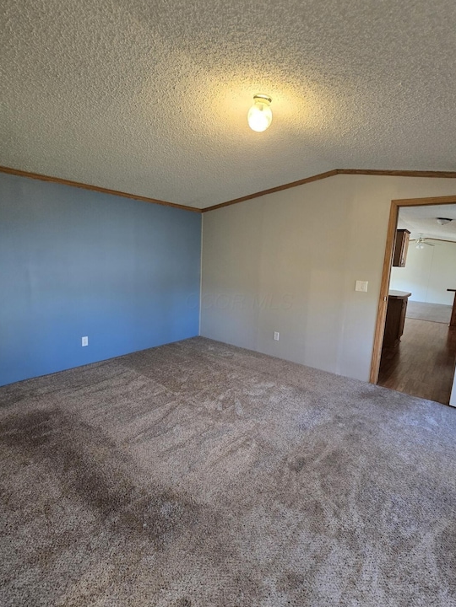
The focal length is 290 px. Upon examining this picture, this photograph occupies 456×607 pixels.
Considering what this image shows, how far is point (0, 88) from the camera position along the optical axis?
1.77 metres

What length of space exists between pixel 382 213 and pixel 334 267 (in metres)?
0.78

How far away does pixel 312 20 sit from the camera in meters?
1.24

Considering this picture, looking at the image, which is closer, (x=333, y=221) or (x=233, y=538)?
(x=233, y=538)

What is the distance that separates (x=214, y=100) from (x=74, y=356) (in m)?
3.14

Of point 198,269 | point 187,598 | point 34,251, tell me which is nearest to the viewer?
point 187,598

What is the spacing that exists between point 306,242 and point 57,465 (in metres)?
3.38

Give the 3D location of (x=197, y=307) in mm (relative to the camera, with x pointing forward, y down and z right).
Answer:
(5159, 59, -532)

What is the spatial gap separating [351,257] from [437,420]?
1.87m

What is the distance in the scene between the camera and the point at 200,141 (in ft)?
8.46

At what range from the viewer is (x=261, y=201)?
163 inches

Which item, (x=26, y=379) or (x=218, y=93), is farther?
(x=26, y=379)

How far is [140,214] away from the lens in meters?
4.04

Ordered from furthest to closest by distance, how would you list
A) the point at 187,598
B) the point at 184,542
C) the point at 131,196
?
1. the point at 131,196
2. the point at 184,542
3. the point at 187,598

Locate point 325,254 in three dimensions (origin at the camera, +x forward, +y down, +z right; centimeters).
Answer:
(362, -63, 123)

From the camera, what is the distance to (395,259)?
4269mm

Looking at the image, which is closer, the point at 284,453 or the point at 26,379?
the point at 284,453

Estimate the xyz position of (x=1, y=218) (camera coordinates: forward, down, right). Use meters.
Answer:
(2.91, -0.83, -2.19)

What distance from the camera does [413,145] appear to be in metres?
2.31

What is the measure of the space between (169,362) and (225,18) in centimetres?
344

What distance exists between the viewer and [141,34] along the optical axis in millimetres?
1410

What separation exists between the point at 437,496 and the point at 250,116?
2.68 meters

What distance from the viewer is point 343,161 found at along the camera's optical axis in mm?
3009
